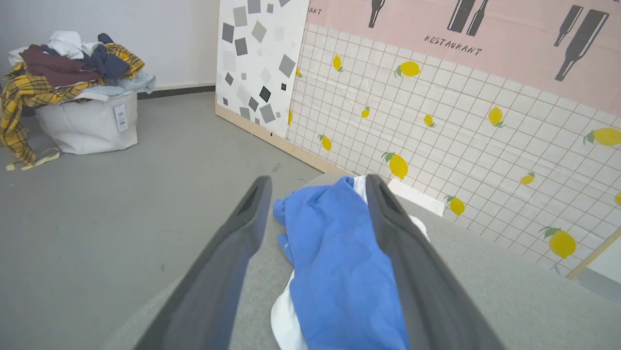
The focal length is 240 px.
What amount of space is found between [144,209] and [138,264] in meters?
0.221

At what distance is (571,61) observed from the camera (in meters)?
0.603

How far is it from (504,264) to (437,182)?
0.567m

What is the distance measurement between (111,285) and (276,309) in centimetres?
60.2

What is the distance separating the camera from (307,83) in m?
1.048

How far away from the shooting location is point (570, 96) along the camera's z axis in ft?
2.054

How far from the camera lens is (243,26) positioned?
1.121 metres

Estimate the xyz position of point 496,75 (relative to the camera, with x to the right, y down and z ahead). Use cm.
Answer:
(56.8, -27.2, 70.1)

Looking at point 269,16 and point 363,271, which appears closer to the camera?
point 363,271

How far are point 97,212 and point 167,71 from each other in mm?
1140

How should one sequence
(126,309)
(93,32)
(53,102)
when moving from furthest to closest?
(93,32) > (53,102) > (126,309)

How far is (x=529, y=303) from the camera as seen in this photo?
0.301 meters

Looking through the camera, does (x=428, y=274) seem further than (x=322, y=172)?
No

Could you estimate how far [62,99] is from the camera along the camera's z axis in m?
0.771

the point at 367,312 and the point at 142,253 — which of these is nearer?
the point at 367,312

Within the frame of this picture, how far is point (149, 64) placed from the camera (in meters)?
1.424

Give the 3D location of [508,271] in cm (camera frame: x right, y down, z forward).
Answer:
(30.4, 16.5, 34.9)

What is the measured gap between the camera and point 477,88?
73.7 cm

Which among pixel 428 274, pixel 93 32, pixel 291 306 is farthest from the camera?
pixel 93 32

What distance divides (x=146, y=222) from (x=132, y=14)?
1.193 meters

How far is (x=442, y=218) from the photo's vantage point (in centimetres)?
44.0

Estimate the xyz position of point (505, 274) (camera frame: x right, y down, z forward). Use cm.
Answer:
(29.3, 16.5, 34.2)

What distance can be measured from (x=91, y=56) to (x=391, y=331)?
1.187 metres
